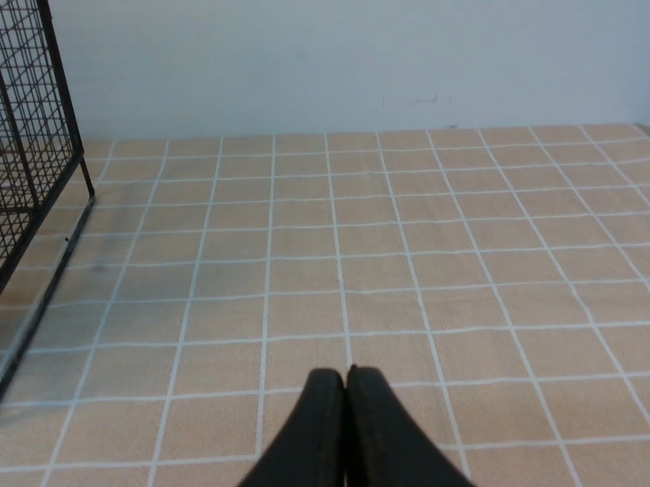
- I'd like the distance from the camera to the spot at 403,203. Tell me briefly.
- Relative to the camera, the spot at 403,203 sits at a depth of 19.1 in.
- I'd like the distance from the camera to the spot at 58,40. Tell me briefly.
- Relative to the camera, the spot at 58,40 sits at a depth of 20.9 in.
- I'd like the distance from the camera to the spot at 92,306. Tell me briefly.
- Relative to the camera, the spot at 92,306 sits at a depth of 15.3 in.
- I'd like the distance from the camera to the spot at 401,63. Tell me briefly.
- Relative to the camera, the spot at 401,63 sits at a depth of 21.9 in.
- I'd like the distance from the camera to the spot at 428,93. Tell me briefly.
- Relative to the camera, the spot at 428,93 sits at a depth of 22.6 in.
- I'd like the distance from the camera to the spot at 381,135. Tell me briefly.
- Relative to the camera, the spot at 381,135 sits at a depth of 23.3 in.
- what is distance of the spot at 386,293 to the camera
Tell me briefly.
- From the lens, the spot at 386,293 is about 15.5 in away.
